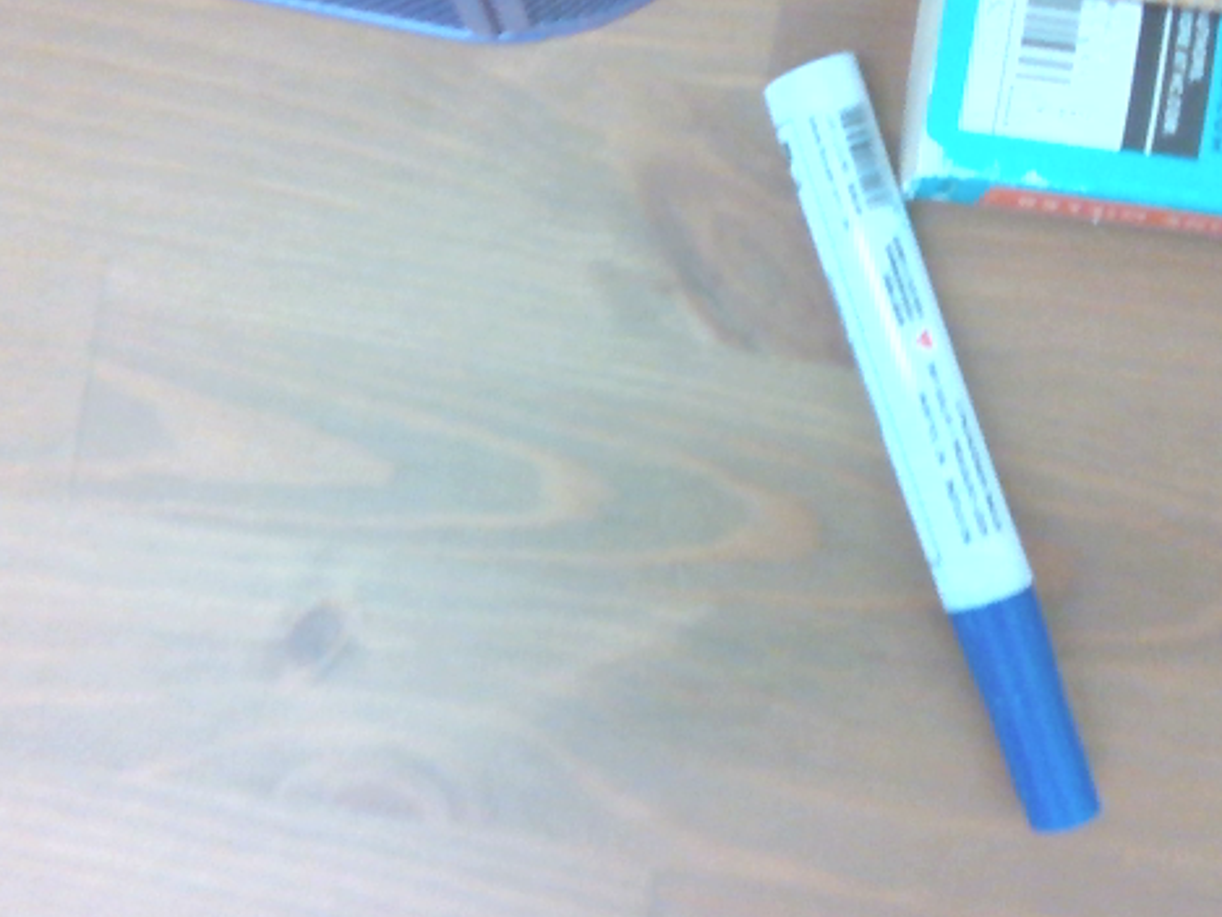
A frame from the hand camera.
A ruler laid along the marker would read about 14 centimetres.
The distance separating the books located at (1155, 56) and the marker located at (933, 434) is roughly 7 centimetres.
